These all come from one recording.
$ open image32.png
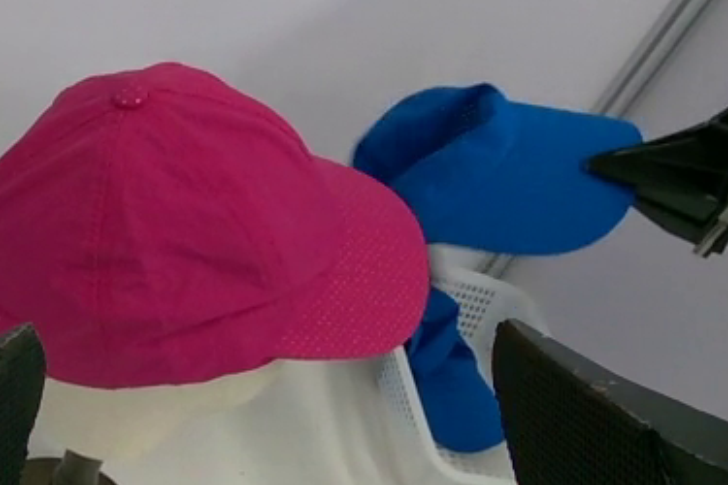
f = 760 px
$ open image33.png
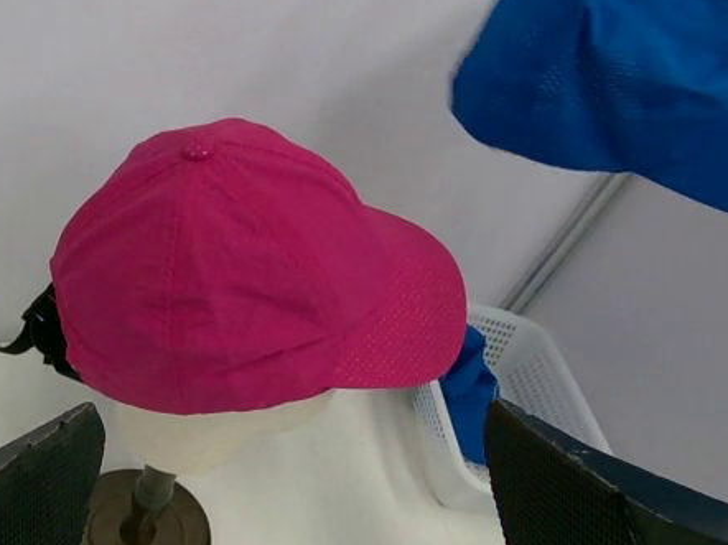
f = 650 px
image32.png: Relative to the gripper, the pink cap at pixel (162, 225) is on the left.
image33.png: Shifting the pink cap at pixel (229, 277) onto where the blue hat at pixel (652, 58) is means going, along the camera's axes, 246 mm to the right, 138 mm up and 66 mm forward.
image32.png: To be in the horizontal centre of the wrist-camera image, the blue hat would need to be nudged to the left.
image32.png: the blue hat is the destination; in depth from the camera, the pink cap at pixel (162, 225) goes farther
